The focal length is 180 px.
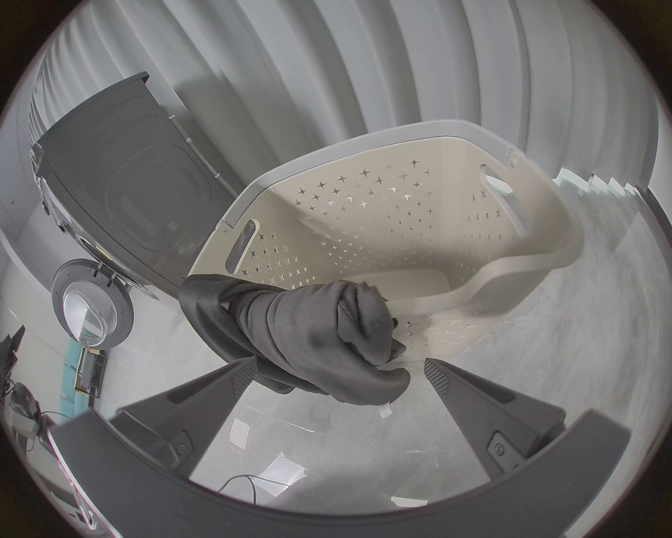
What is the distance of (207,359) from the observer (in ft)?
1.870

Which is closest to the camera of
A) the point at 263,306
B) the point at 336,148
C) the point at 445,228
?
the point at 263,306

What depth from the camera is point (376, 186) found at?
0.965 ft

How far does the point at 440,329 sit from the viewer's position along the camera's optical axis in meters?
0.161

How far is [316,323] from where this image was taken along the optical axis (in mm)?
108

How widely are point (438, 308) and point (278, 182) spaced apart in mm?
322

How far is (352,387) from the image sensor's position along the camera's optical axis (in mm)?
170

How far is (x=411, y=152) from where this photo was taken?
0.767 feet

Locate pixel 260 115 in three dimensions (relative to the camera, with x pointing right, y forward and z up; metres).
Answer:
(-0.249, 0.464, 0.505)

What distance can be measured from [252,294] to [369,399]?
20.0 cm

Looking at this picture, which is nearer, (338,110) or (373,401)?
(373,401)

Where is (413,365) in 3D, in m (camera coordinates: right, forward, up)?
(0.163, 0.339, -0.204)

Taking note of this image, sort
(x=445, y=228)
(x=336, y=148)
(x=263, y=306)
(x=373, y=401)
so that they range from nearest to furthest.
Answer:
(x=263, y=306) → (x=373, y=401) → (x=336, y=148) → (x=445, y=228)

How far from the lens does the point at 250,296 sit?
156mm

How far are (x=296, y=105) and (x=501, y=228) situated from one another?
698 mm

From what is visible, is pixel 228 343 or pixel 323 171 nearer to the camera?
pixel 228 343

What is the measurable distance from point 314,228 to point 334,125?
1.215ft

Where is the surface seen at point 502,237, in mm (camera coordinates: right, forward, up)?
(183, 156, 34)

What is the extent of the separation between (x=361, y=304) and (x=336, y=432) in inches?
15.77

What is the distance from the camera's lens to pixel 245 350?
0.172 meters

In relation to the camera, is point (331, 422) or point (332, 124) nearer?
point (331, 422)

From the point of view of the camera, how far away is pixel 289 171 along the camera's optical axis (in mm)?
295

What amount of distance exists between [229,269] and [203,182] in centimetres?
42.3
